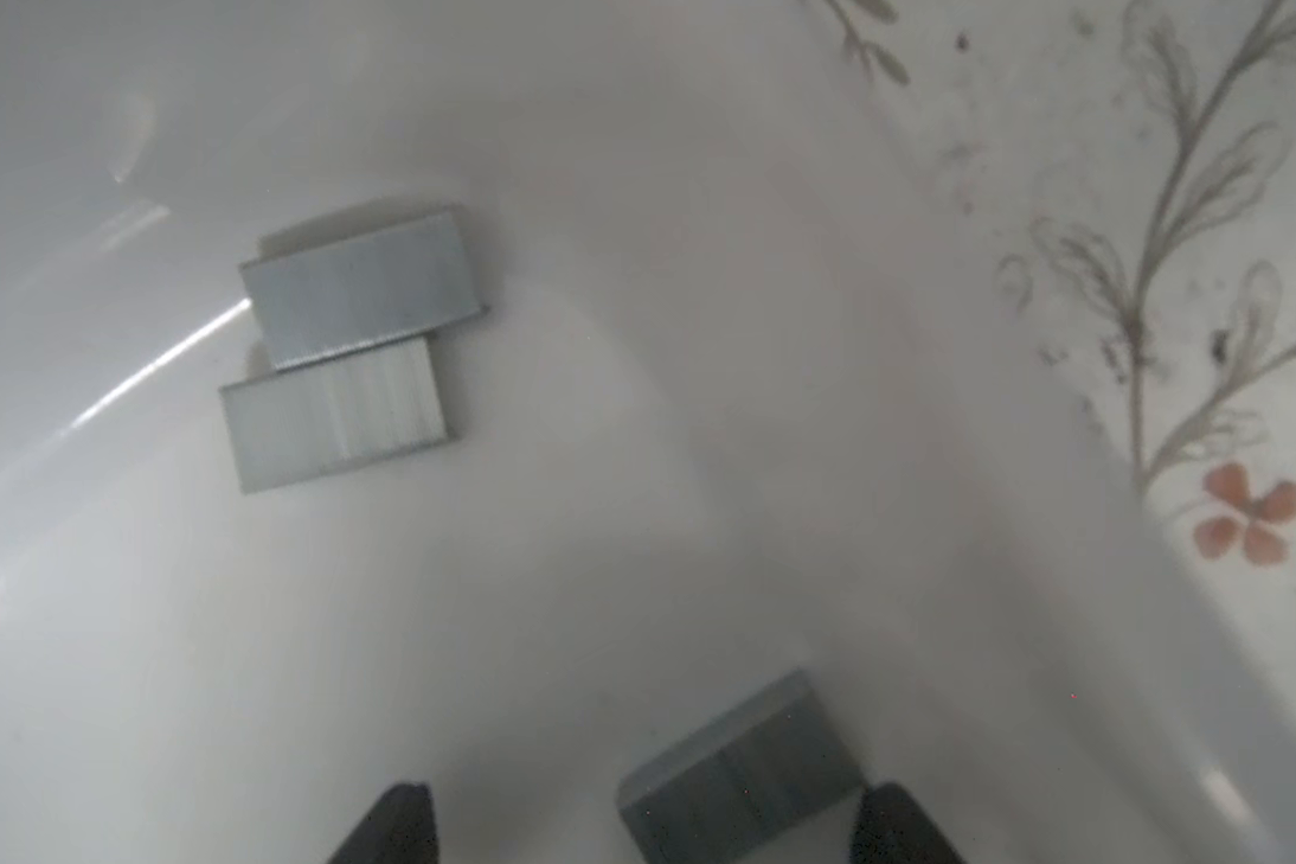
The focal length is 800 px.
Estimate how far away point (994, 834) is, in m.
0.095
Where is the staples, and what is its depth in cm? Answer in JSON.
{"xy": [737, 781], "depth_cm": 9.8}
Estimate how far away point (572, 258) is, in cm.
10.0
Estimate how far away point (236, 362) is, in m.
0.103
